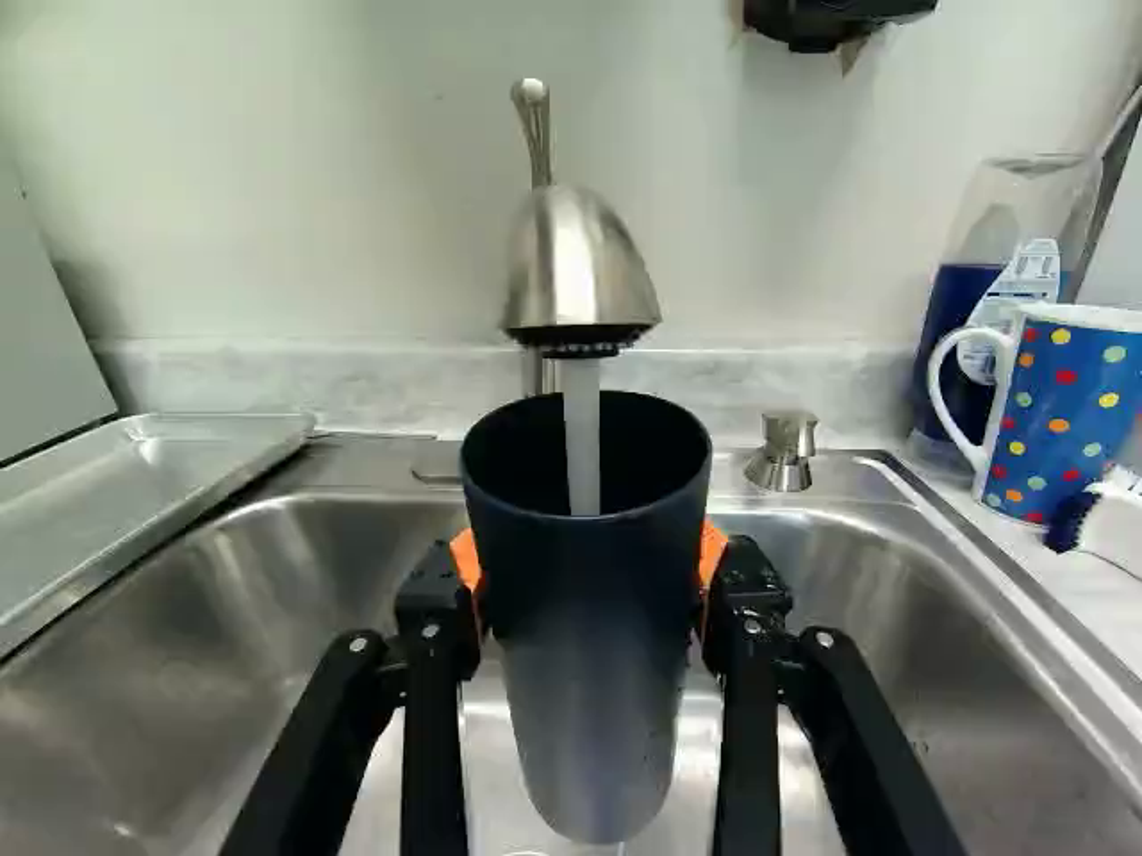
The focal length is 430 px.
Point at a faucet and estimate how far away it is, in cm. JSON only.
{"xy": [778, 464], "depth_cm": 35.3}
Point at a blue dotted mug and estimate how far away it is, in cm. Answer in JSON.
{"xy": [1067, 361], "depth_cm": 26.6}
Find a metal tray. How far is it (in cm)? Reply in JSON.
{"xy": [97, 500], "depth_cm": 36.2}
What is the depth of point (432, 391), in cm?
45.2
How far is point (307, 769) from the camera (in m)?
0.089
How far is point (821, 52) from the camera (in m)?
0.325
